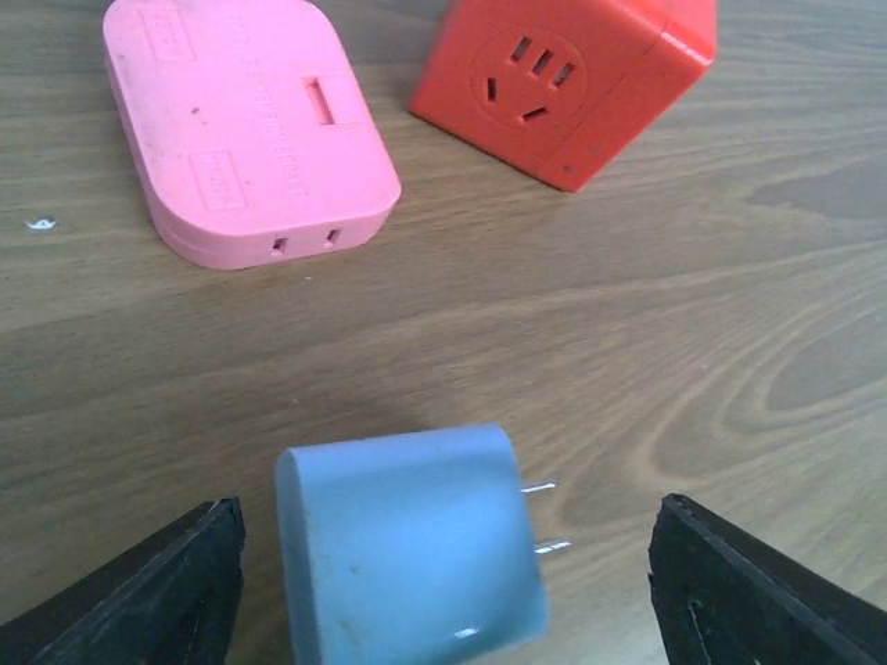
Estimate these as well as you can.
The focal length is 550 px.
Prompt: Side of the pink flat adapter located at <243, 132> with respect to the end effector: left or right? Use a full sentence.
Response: From the hand's current position, the pink flat adapter located at <243, 132> is to the left.

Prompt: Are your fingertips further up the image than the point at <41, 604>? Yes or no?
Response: Yes.

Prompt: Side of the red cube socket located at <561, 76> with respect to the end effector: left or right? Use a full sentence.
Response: From the hand's current position, the red cube socket located at <561, 76> is to the right.

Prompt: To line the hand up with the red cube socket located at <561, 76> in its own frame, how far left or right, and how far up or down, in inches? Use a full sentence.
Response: The alignment correction needed for the red cube socket located at <561, 76> in the tool frame is 1.2 in right and 2.9 in up.

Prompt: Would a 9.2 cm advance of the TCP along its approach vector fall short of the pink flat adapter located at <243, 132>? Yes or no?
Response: No

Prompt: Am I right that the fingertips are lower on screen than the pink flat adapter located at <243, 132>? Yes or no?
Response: Yes.

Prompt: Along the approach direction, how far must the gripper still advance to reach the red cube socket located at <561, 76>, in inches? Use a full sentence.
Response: Only counting the approach direction, the red cube socket located at <561, 76> is forward of the fingertip plane by 3.3 in.

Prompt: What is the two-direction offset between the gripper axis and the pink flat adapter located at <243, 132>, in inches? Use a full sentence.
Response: The alignment correction needed for the pink flat adapter located at <243, 132> in the gripper's frame is 1.7 in left and 2.4 in up.

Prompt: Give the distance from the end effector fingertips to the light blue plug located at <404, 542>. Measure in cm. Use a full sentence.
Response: From the fingertips, the distance to the light blue plug located at <404, 542> comes to 0.8 cm.

